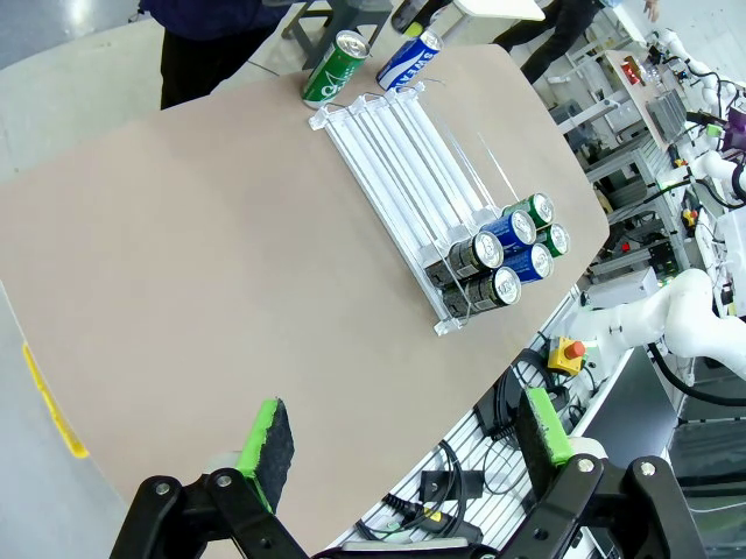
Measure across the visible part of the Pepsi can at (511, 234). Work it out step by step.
Actual span: about 5.5 cm
Opposite edges: (502, 216), (520, 250)
Span in pixels = sqrt((520 - 502)^2 + (250 - 216)^2) = 38 px
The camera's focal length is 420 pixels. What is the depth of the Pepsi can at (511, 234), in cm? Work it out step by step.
Distance = focal length * actual span / span in pixels = 420 * 5.5 / 38 = 60.8 cm
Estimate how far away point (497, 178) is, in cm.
79.6
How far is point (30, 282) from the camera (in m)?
0.361
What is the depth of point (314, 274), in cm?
54.7
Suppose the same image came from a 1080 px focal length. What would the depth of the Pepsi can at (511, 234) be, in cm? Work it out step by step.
Distance = focal length * actual span / span in pixels = 1080 * 5.5 / 38 = 156.3 cm
